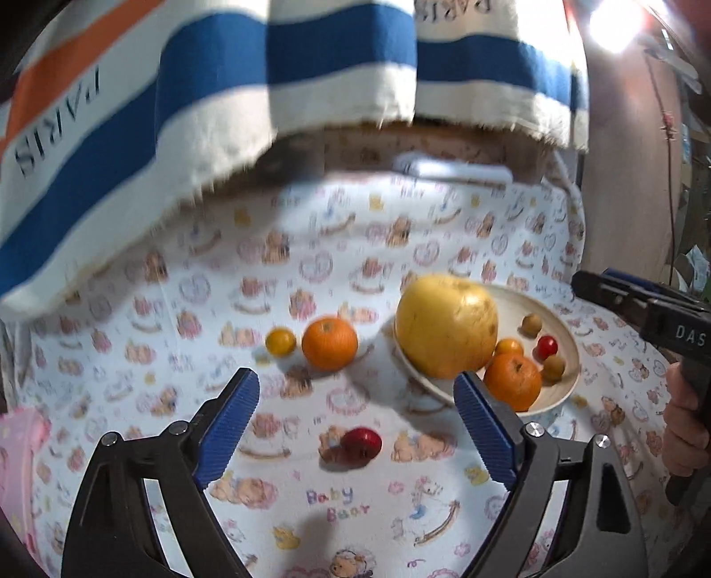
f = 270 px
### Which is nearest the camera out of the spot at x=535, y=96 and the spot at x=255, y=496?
the spot at x=255, y=496

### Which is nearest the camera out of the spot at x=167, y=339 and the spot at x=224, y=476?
the spot at x=224, y=476

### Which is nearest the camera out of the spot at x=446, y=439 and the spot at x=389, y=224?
the spot at x=446, y=439

